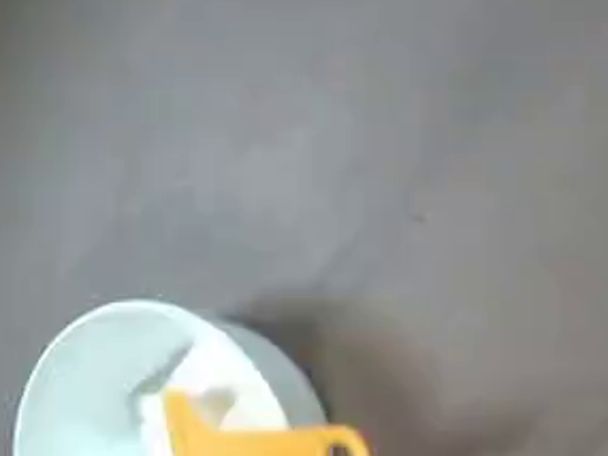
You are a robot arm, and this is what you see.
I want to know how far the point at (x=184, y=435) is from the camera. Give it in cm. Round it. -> It's about 29 centimetres away.
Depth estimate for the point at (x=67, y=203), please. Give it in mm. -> 347 millimetres or so.
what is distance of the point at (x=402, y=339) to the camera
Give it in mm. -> I'd estimate 274 millimetres.
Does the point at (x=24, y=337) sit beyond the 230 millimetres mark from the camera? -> Yes
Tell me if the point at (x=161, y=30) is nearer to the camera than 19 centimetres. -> No
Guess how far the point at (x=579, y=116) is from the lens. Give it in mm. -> The depth is 247 millimetres.
